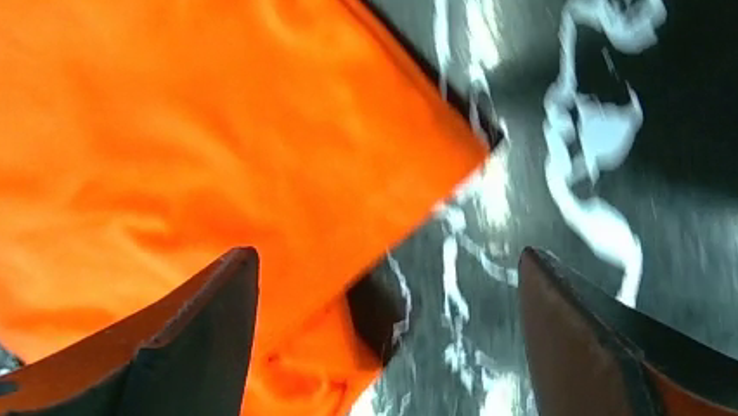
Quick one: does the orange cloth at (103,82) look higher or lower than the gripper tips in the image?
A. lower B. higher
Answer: B. higher
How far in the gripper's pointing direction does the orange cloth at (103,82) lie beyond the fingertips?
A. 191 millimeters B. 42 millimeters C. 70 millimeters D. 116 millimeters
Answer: C. 70 millimeters
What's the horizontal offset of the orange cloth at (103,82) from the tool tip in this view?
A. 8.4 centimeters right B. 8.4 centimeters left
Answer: B. 8.4 centimeters left
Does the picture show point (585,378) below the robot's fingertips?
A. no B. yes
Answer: B. yes
